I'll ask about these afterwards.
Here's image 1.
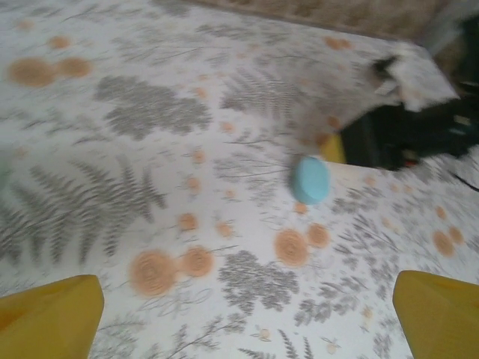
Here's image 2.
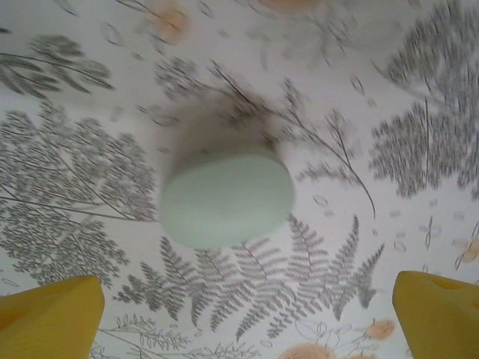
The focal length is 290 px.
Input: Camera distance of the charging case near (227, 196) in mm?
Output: Around 123 mm.
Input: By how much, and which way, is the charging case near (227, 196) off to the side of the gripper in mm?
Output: Left: 8 mm.
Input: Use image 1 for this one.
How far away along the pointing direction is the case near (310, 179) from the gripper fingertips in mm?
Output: Around 240 mm.
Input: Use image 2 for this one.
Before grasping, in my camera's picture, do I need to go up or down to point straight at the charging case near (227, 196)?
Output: Up.
